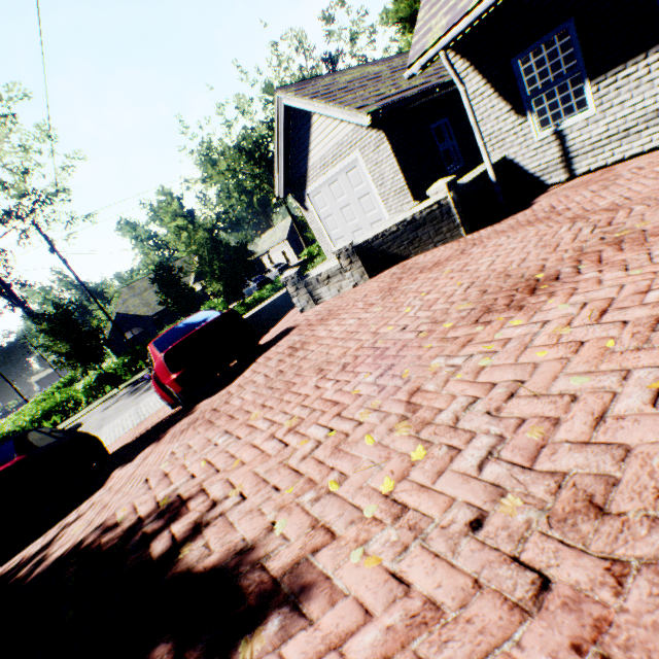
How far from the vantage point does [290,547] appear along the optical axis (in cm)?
198

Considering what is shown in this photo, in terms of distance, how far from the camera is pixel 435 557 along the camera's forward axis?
1.51 meters

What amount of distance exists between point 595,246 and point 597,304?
4.57 ft

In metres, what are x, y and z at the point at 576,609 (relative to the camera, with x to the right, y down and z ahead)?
(0.85, 0.96, 1.13)

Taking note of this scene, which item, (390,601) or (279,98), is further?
(279,98)

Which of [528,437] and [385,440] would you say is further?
[385,440]

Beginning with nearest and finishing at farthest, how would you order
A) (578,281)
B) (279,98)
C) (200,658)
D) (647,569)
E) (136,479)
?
1. (647,569)
2. (200,658)
3. (578,281)
4. (136,479)
5. (279,98)

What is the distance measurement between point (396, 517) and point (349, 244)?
218 inches

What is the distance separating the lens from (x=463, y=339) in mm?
3002

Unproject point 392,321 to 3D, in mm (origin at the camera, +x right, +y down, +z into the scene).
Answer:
(812, -99, 4227)

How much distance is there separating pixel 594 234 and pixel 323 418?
3.76m

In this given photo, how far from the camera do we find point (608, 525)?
129cm

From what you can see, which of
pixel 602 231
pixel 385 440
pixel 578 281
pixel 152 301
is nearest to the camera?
pixel 385 440

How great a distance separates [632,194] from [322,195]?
9.52 metres

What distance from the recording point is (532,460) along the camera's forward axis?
1669mm

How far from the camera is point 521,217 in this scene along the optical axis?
6.00 metres

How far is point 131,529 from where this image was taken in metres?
3.08

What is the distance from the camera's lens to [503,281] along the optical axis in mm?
3756

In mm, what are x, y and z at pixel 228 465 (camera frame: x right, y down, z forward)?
(-985, 1325, 3201)

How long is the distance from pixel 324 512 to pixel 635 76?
26.6 feet

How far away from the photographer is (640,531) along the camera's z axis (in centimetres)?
123

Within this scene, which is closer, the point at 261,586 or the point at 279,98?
the point at 261,586

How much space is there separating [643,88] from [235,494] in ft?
27.9
